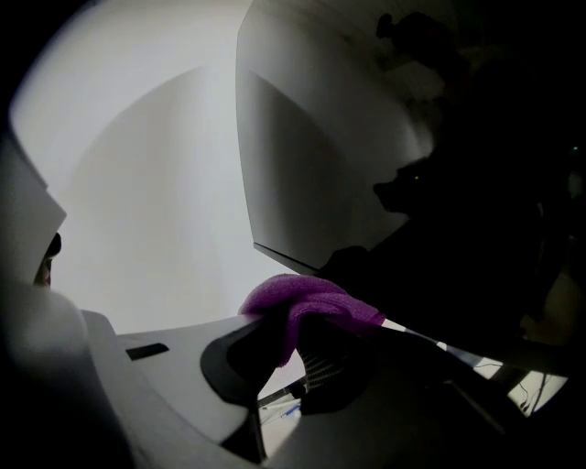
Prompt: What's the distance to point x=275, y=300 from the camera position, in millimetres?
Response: roughly 97 mm

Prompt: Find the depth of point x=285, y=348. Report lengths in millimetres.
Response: roughly 90 mm

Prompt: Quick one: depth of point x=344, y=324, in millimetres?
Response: roughly 68 mm

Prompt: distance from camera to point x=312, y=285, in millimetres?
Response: roughly 99 mm

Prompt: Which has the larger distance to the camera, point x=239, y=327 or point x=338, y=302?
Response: point x=338, y=302

